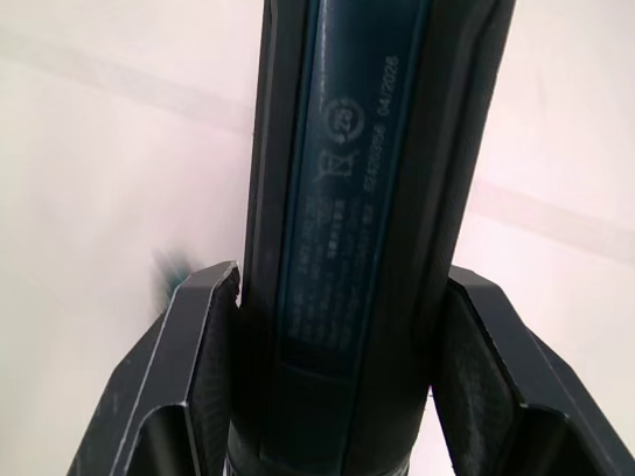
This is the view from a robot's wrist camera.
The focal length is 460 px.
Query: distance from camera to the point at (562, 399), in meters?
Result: 0.060
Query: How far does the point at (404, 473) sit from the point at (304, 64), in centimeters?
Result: 7.7
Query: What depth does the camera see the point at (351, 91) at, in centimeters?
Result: 6.3
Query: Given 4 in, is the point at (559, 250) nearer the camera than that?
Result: No
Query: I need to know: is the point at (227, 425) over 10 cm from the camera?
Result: No
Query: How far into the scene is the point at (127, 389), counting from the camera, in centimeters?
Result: 5.9
